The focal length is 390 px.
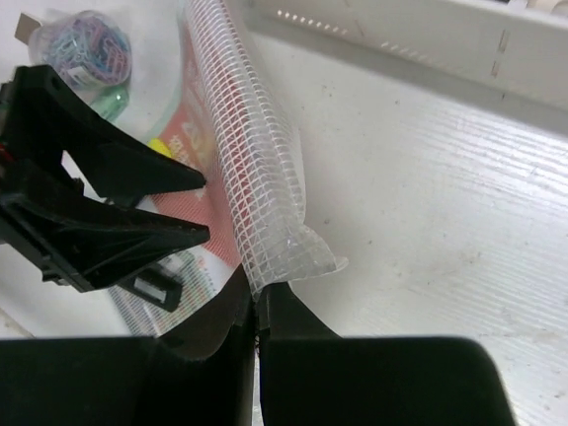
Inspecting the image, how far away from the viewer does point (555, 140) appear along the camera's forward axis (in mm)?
217

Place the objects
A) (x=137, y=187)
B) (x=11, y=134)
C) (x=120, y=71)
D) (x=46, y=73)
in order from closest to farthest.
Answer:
1. (x=11, y=134)
2. (x=46, y=73)
3. (x=137, y=187)
4. (x=120, y=71)

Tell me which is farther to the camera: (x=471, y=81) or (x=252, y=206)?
(x=471, y=81)

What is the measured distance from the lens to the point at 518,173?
0.736 feet

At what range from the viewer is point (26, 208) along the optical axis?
0.17m

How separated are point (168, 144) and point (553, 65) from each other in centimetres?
25.4

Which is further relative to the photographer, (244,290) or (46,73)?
(46,73)

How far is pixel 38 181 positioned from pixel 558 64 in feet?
0.79

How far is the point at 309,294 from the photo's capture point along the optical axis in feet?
0.90

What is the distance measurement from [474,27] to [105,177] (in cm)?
22.8

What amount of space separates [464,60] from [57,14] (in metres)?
0.38

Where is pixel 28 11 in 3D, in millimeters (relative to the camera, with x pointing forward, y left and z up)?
(397, 266, 210)

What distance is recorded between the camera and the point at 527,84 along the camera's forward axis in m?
0.20

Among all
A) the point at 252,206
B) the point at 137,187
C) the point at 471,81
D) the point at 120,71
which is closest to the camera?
the point at 252,206

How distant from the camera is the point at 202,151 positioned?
11.46 inches

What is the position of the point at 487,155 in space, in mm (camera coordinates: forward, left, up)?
(230, -119, 34)

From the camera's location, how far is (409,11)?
0.18 meters

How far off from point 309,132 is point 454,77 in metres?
0.10

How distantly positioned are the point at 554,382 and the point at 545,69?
167mm

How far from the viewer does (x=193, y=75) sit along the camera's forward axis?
0.29 metres

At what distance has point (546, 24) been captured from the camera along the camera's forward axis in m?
0.15

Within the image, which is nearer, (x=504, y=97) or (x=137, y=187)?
(x=504, y=97)

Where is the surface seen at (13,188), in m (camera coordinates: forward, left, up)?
(0.166, 0.118, 0.011)
